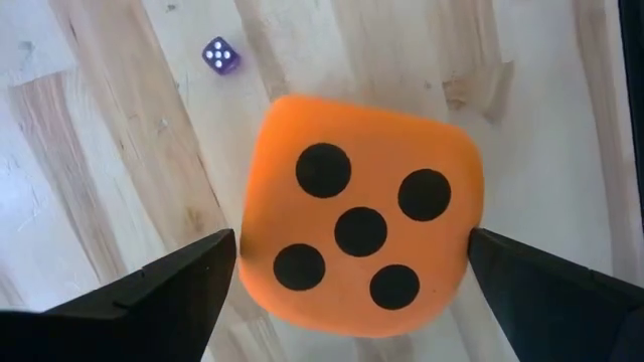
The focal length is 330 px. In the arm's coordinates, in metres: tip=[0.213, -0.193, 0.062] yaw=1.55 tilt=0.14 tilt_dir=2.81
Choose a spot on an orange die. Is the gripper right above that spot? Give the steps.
Orange die: at (361, 241)
Spot straight below the gripper: (354, 240)
Offset right in the picture ≈ 0.001 m
Offset up in the picture ≈ 0.004 m
Picture right, in the arm's axes = (cos(yaw), sin(yaw)) = (cos(1.55), sin(1.55)) = (0.021, 1.000)
Picture up, in the arm's axes = (-sin(yaw), cos(yaw)) = (-1.000, 0.021)
Move = offset right * picture right + offset up * picture up = 0.001 * (0.021, 1.000) + 0.004 * (-1.000, 0.021) = (-0.004, 0.001) m
New position = tip + move = (0.213, -0.193) + (-0.004, 0.001) = (0.209, -0.192) m
Distance to move = sqrt((-0.004)^2 + 0.001^2) = 0.004 m
Lined up (within 0.02 m)? 0.004 < 0.02, so yes
